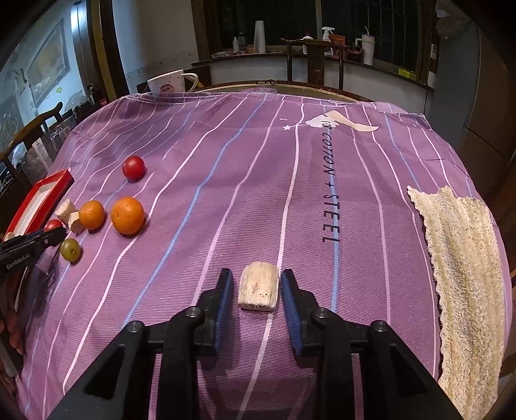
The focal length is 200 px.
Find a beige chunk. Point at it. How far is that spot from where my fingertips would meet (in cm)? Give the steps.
Where the fingertips would meet: at (256, 277), depth ≈ 12.9 cm
Beige chunk: at (258, 286), depth ≈ 10.9 cm
Forward = object depth - fingertip depth = 10.9 - 12.9 = -2.0 cm
Right of the fingertips ≈ 0.1 cm
Down from the fingertips ≈ 0.0 cm
Distance = √(forward² + right² + down²) = √((-2.0)² + 0.1² + 0.0²) = 2.0 cm
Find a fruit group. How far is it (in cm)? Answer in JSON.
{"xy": [127, 215], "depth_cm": 14.8}
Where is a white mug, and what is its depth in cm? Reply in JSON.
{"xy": [168, 83], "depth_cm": 37.5}
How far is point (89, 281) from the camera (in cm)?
13.0
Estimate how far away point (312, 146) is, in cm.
21.9
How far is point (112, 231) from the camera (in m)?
0.167
